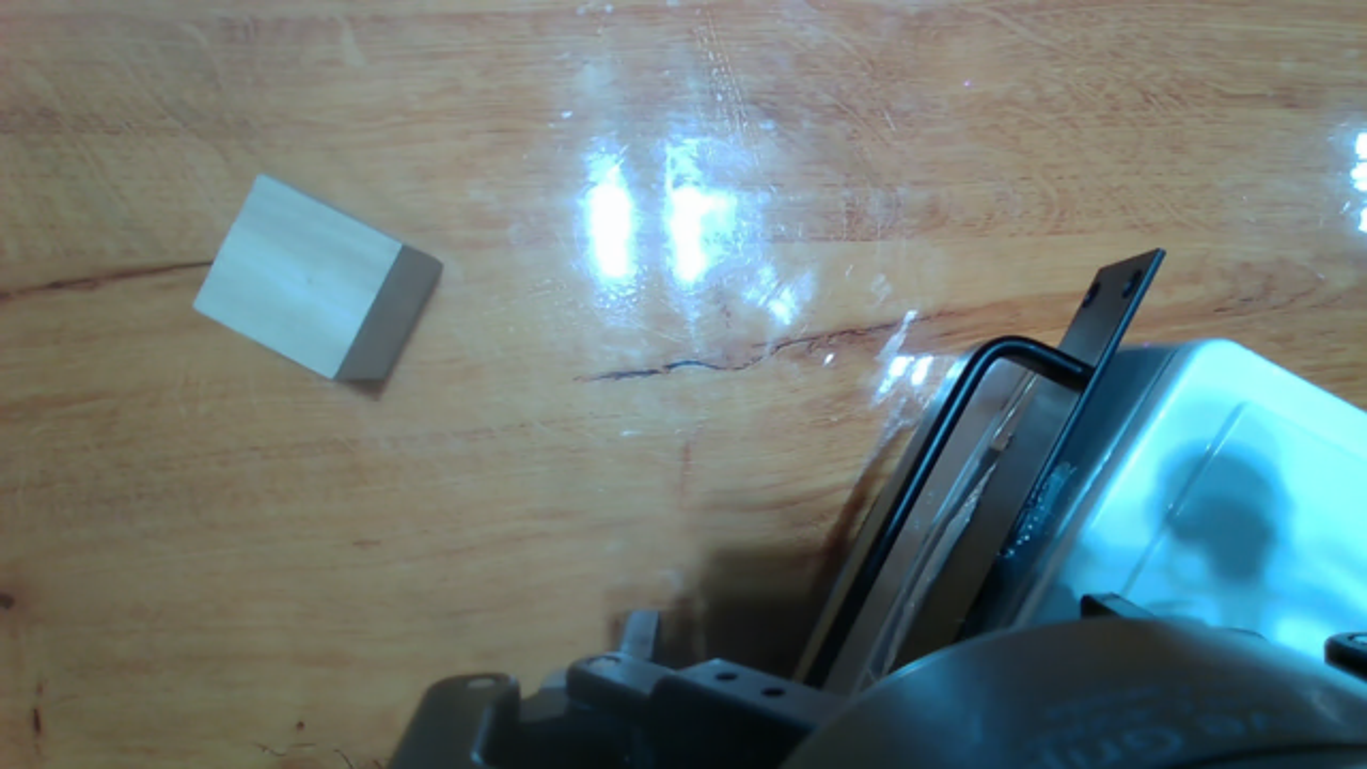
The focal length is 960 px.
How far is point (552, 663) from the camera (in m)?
0.431
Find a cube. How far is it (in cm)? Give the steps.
Location: (315, 285)
Edge pixels: (225, 239), (408, 331)
Span in pixels = √((408 - 225)² + (331 - 239)²) = 205 px
Physical span ≈ 7.9 cm
Depth = focal length · physical span / span in pixels = 960 · 7.9 / 205 = 37.0 cm
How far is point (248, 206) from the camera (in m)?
0.366
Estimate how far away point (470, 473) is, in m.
0.428
